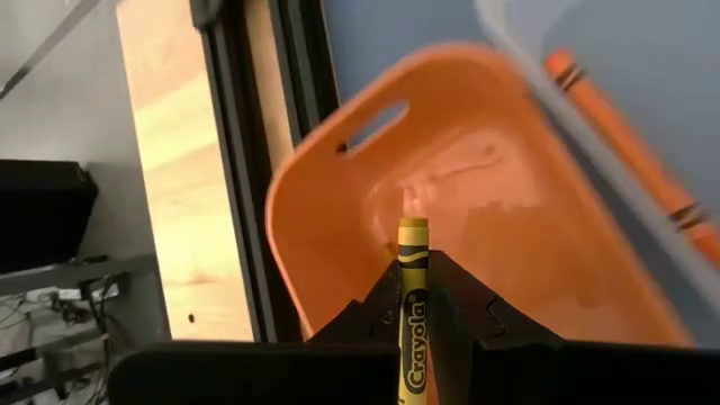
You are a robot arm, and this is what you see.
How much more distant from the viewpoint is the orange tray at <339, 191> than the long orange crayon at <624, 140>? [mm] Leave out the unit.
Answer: 36
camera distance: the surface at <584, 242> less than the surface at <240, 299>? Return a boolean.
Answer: true
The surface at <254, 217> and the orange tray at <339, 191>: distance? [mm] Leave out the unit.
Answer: 65
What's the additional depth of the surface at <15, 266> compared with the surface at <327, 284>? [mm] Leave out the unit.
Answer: 1752
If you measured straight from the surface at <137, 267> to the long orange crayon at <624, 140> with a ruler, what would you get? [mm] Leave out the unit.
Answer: 1613
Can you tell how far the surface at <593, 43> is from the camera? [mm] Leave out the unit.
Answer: 135
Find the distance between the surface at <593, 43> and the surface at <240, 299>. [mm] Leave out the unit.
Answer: 237
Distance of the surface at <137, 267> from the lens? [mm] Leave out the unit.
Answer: 1395
